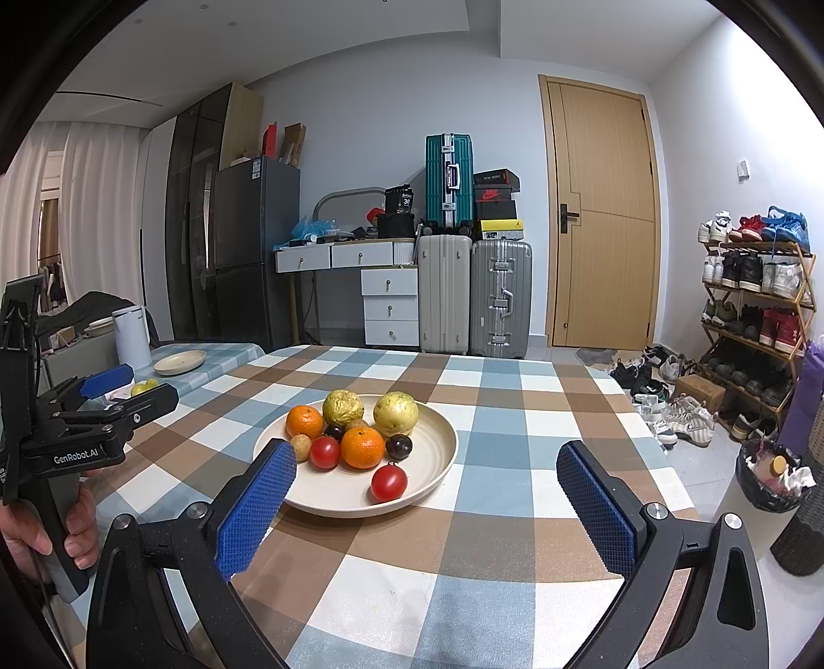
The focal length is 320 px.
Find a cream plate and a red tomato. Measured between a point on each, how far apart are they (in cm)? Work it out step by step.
Cream plate: pixel (339, 493), depth ≈ 24.7 cm
Red tomato: pixel (390, 479), depth ≈ 23.9 cm
Offset in the image plane ≈ 5.1 cm
Depth offset = 24.7 - 23.9 = 0.8 cm
Total distance = √(offset in the image plane² + depth offset²) = √(5.1² + 0.8²) = 5.2 cm
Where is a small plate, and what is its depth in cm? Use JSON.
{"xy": [187, 361], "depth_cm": 80.3}
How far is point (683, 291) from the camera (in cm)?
186.9
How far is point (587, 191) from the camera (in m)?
2.065
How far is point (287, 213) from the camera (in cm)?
214.0
